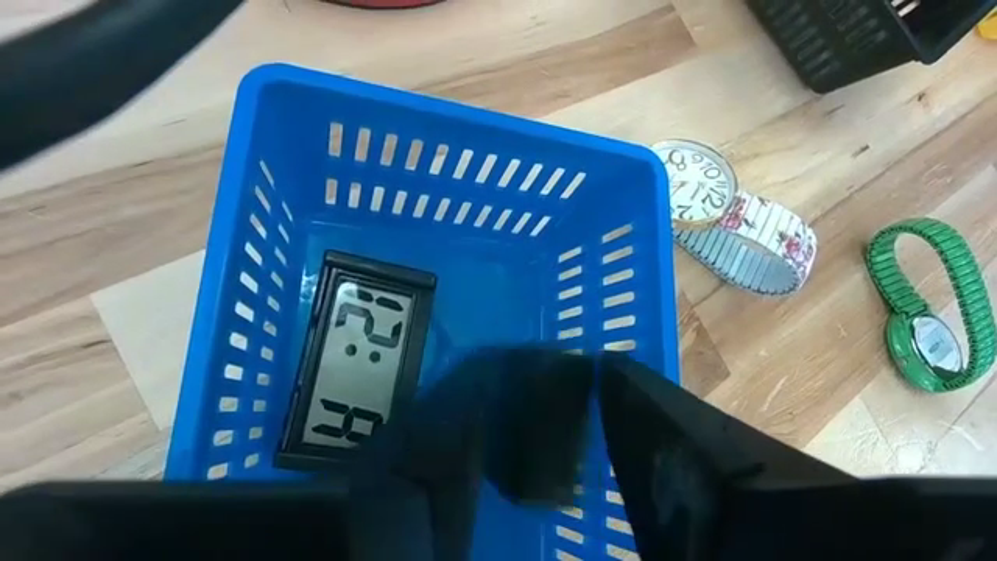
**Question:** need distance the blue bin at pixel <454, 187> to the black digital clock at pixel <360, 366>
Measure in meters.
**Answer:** I get 0.059 meters.

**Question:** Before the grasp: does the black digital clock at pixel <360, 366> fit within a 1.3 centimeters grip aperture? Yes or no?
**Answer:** no

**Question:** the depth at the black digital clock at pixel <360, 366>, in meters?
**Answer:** Around 0.141 meters.

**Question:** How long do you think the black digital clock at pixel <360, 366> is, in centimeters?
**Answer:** Estimated 5.5 centimeters.

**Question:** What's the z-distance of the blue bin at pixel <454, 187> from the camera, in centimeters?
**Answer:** Its depth is about 15.2 centimeters.

